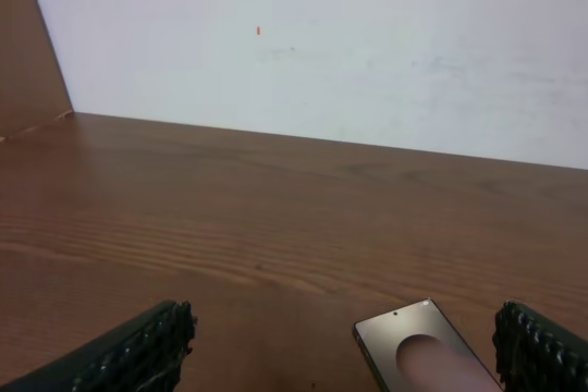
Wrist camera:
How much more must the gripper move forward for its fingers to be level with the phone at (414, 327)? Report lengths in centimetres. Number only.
14
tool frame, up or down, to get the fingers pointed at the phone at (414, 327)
down
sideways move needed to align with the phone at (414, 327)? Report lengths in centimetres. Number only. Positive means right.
6
